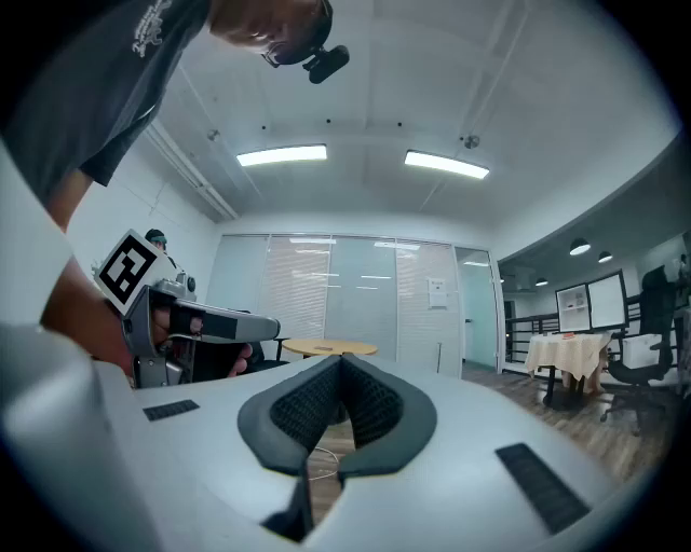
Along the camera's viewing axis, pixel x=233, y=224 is 2986 millimeters out.
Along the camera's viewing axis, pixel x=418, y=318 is 2327 millimeters out.
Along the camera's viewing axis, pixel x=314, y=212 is 2969 millimeters out.
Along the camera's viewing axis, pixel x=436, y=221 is 2850 millimeters out.
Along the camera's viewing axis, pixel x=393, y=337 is 2258 millimeters out.
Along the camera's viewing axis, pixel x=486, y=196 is 2625 millimeters out.
